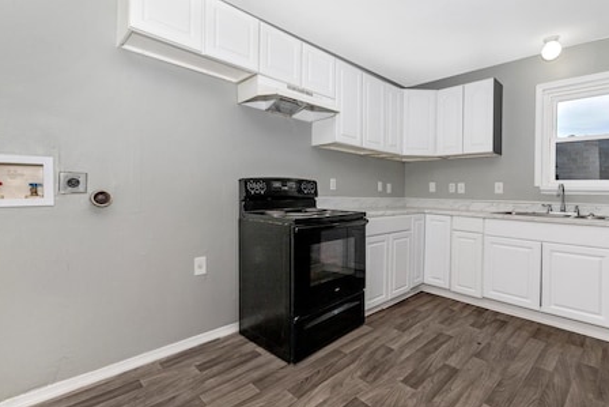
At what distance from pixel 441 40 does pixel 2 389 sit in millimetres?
3661

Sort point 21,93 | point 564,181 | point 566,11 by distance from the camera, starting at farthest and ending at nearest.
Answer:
point 564,181 > point 566,11 > point 21,93

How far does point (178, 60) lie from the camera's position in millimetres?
2130

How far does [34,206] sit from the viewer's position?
179 centimetres

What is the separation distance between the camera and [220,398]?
5.81 feet

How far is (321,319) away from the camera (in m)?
2.20

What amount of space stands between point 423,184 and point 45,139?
353 cm

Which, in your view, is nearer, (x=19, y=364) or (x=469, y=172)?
(x=19, y=364)

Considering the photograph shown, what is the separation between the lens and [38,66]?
1760 millimetres

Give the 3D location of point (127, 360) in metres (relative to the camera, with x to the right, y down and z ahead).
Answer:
(-1.03, 0.93, 2.08)

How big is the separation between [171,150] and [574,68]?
3498 millimetres

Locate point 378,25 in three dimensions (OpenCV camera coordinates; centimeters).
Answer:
(63, -146, 247)

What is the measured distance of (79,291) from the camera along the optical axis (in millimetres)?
1923

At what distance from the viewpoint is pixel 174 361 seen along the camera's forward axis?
2.17 metres

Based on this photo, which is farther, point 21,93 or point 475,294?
point 475,294

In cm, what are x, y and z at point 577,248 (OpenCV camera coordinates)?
(213, 35, 221)

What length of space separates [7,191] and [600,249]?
12.1ft

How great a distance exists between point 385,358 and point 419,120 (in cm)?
253

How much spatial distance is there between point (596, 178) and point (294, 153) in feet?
9.02

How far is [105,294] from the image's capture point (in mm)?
2000

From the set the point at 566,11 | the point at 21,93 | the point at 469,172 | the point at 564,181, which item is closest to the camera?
the point at 21,93

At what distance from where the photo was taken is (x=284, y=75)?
2.38 m

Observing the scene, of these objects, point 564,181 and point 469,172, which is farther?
point 469,172
